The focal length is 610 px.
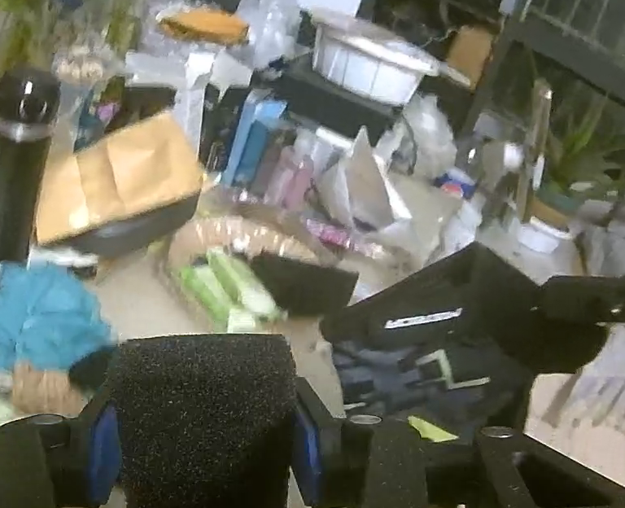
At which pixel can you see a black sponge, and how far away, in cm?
[202, 435], 11.9 cm

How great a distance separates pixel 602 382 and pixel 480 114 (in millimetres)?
784

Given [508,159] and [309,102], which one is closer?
[508,159]

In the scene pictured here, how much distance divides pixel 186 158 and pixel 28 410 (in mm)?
341

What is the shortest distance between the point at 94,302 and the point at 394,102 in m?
0.741

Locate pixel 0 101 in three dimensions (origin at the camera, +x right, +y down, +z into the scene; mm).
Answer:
(-267, -135, 464)

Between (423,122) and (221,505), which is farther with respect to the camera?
(423,122)

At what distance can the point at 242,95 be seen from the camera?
91.0 cm

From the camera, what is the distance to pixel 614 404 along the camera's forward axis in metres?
1.454

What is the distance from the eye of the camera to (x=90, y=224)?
607 mm

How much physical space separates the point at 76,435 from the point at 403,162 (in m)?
1.162

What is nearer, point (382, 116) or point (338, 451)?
point (338, 451)

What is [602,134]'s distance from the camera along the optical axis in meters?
1.935

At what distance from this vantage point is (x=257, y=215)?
852 millimetres

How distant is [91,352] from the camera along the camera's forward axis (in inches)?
18.55

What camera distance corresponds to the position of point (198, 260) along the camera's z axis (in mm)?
735

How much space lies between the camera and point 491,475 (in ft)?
0.271

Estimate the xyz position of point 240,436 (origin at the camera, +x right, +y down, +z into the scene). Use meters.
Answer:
(-0.014, 0.038, 0.121)
